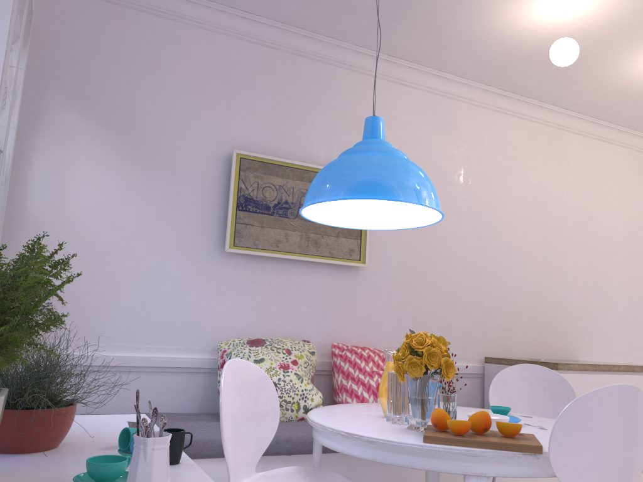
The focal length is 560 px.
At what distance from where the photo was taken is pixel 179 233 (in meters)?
3.24

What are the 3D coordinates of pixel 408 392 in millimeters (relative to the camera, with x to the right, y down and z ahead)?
(309, 538, 1977)

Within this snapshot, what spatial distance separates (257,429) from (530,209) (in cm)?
327

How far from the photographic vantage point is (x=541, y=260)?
4480 millimetres

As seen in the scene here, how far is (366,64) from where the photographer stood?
396cm

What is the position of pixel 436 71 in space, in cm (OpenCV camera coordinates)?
(85, -127, 415)

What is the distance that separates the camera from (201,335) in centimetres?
322

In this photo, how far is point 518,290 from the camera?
14.2 ft

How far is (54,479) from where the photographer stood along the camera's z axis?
1.15m

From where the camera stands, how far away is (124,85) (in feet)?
10.5

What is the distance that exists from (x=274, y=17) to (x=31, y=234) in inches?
77.3

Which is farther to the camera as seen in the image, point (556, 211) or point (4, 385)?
point (556, 211)

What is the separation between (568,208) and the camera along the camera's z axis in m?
4.70

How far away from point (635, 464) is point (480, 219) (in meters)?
2.72

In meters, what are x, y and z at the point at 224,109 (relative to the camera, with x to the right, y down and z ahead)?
(-0.60, -0.82, 3.46)

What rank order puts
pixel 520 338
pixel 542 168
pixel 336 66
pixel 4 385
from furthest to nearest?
1. pixel 542 168
2. pixel 520 338
3. pixel 336 66
4. pixel 4 385

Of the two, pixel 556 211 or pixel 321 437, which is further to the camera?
pixel 556 211

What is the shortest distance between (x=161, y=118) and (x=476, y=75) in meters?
2.37

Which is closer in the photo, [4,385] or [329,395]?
[4,385]

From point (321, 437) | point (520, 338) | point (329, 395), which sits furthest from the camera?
point (520, 338)

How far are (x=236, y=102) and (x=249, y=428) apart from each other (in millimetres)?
2171

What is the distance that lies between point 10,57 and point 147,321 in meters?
1.50

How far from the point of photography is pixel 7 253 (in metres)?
2.84
